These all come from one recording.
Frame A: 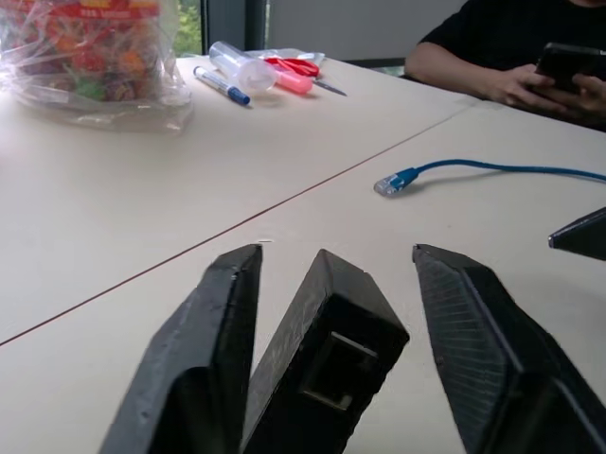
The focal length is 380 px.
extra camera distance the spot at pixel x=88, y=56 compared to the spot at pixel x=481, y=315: 8.0 in
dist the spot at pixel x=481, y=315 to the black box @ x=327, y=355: 1.3 in
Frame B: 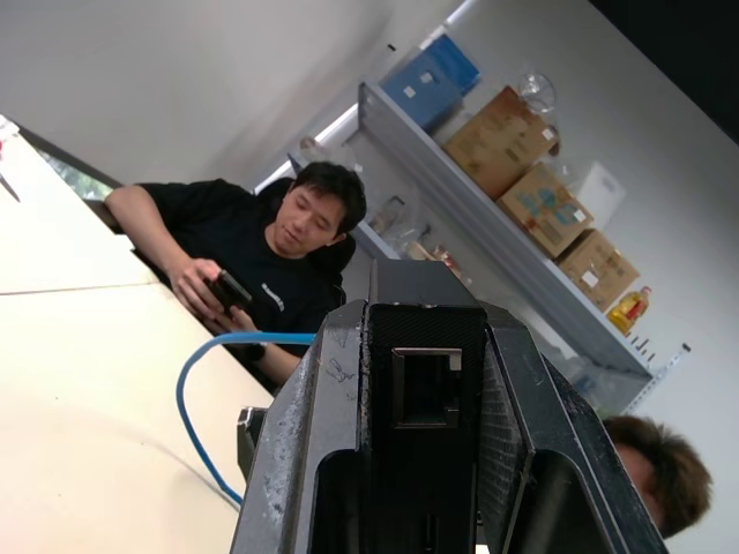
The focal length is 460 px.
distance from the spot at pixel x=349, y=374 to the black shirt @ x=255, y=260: 38.1 in
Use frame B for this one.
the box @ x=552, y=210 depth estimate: 56.5 in
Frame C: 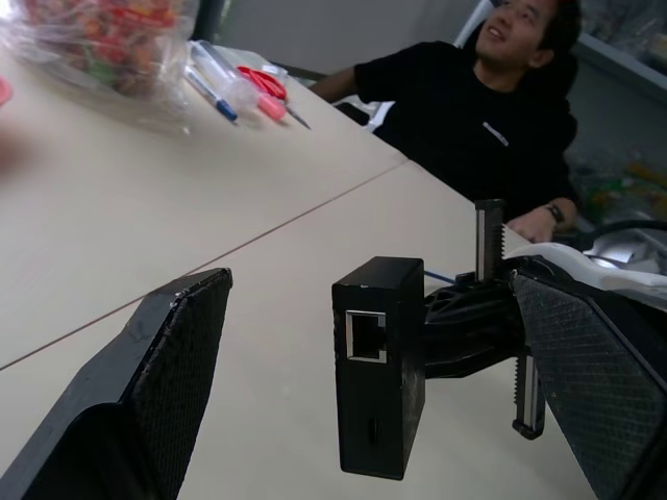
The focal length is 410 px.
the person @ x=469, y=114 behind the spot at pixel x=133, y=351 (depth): 33.6 in
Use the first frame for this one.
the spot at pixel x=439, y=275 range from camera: 3.2 in
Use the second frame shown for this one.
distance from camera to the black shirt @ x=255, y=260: 39.6 in
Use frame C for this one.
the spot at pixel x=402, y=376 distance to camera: 4.2 in
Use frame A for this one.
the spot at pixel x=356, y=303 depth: 3.2 in
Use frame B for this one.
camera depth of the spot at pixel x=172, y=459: 13.1 in
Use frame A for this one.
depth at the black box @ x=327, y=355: 3.2 in
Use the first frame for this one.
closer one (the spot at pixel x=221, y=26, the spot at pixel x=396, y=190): The spot at pixel x=396, y=190
